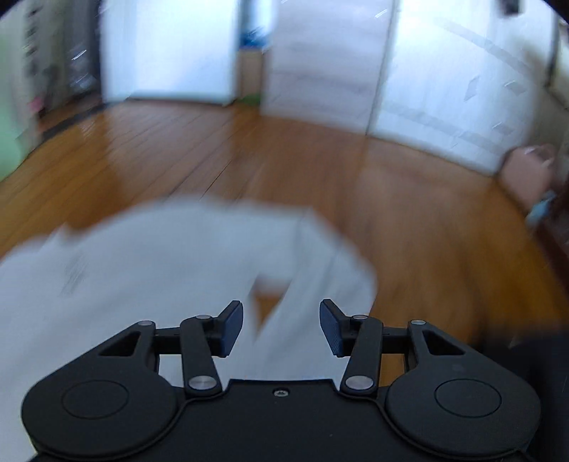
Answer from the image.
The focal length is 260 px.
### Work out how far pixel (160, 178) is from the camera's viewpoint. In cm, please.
about 49.3 centimetres

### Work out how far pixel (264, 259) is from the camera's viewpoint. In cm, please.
about 34.8 centimetres

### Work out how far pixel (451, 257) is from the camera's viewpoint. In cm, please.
about 41.6 centimetres

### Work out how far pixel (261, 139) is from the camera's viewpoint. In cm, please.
about 69.6 centimetres

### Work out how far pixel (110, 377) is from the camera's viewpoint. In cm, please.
about 5.0 centimetres

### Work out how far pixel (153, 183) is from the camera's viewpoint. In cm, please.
about 47.9 centimetres

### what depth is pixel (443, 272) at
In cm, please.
about 38.4 centimetres

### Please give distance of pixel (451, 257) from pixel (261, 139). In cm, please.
about 57.1 centimetres

